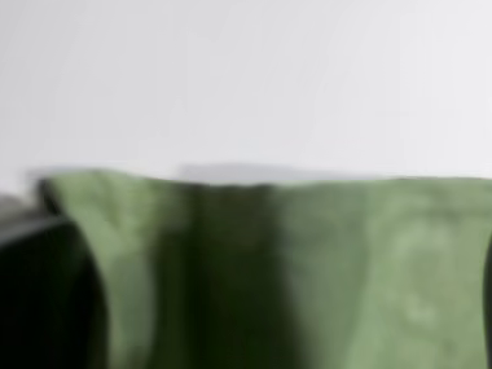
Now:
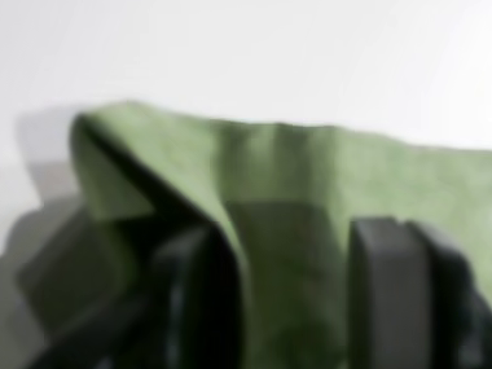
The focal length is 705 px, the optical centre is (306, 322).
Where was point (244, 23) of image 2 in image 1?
[136, 60]
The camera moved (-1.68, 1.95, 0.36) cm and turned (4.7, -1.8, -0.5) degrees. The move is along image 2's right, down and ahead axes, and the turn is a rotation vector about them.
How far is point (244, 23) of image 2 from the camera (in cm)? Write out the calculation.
Same point in image 1: (136, 60)
Lens distortion: small
Corrected for the turn = (136, 60) rotated by (-4.7, 1.8, 0.5) degrees = (165, 124)
Disparity in y = 124 - 23 = 101 px
Pixels from centre = 124 - 322 = -198 px
Depth = (focal length * move down - pixels from centre * move ahead) / disparity = (705 * 1.95 - (-198) * 0.36) / 101 = (1374.75 - (-71.28)) / 101 = 1446.03 / 101 = 14.3 cm
